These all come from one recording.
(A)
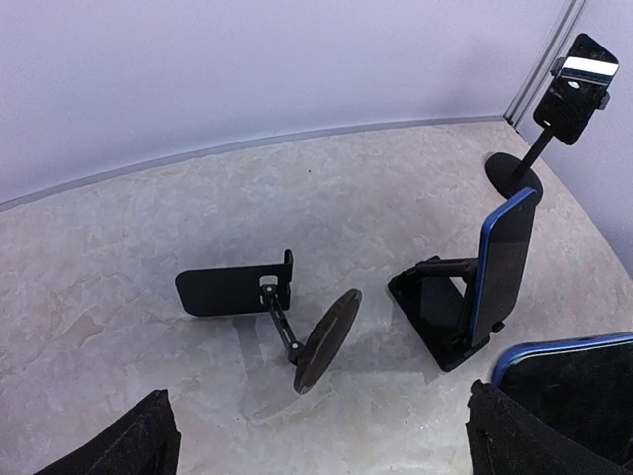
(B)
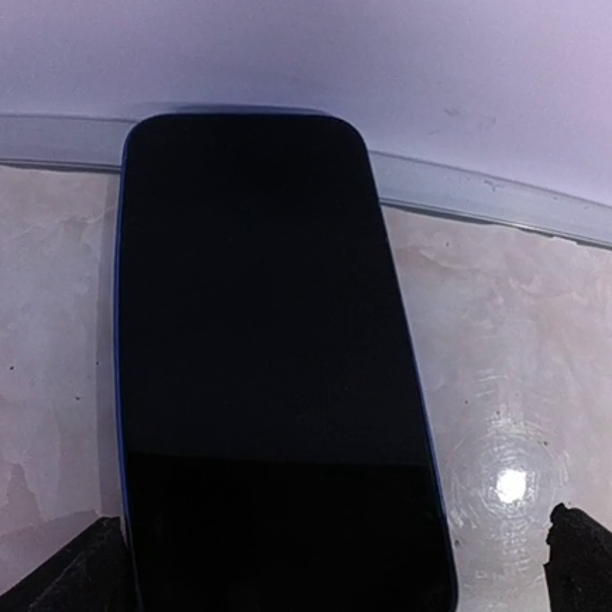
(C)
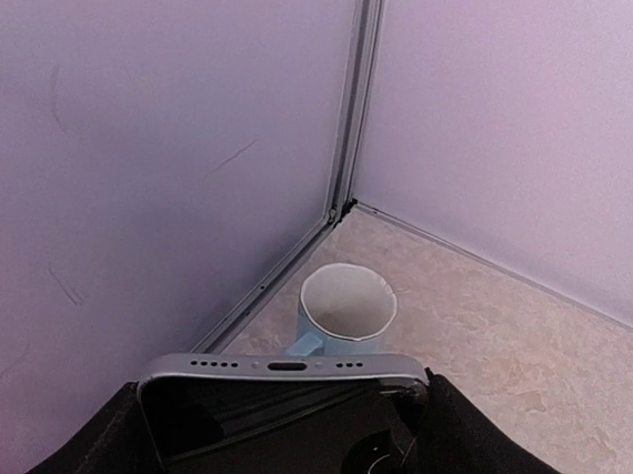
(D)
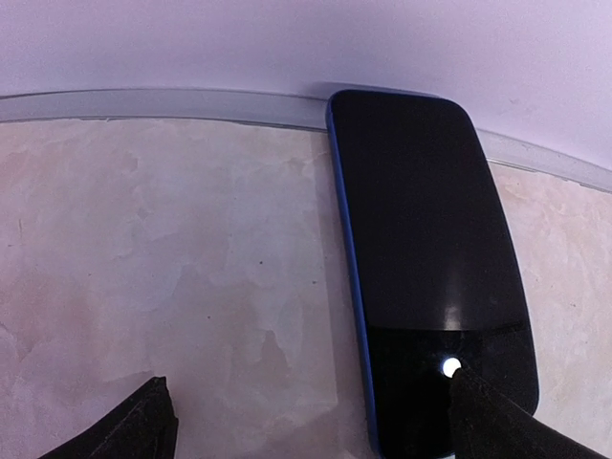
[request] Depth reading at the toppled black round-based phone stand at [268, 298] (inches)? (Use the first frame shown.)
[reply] Looks like 11.2 inches.
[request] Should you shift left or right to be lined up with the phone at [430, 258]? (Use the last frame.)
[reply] Confirmed: right.
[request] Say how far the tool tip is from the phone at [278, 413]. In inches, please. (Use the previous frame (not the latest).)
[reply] 0.7 inches, roughly.
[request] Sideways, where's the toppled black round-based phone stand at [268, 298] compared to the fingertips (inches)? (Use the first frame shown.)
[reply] Approximately 1.6 inches to the left.
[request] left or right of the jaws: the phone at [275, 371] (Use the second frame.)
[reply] Left, as far as I can tell.
